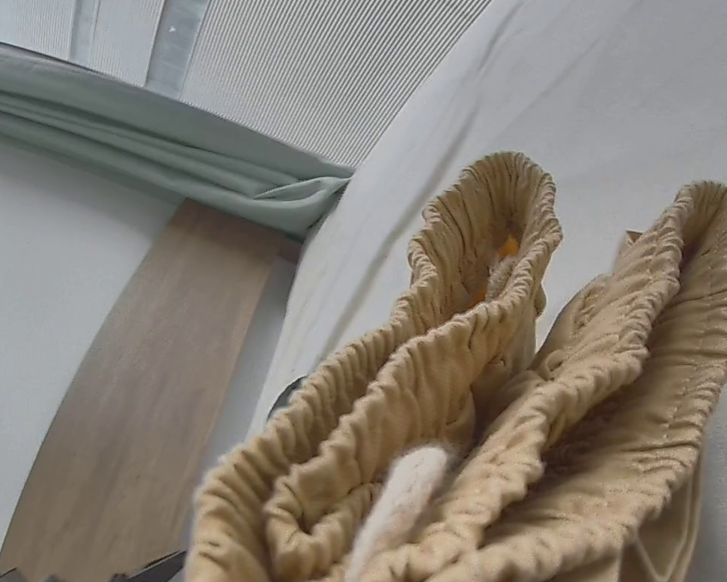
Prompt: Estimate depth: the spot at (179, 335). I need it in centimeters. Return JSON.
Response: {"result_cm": 103.4}

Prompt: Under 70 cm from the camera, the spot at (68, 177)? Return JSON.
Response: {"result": false}

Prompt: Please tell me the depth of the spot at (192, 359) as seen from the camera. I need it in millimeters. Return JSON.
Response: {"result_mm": 1008}

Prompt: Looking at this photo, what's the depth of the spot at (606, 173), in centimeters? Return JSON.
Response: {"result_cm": 26.5}

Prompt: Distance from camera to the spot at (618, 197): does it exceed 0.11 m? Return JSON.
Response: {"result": true}

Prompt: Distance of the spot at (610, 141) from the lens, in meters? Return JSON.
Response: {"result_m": 0.275}

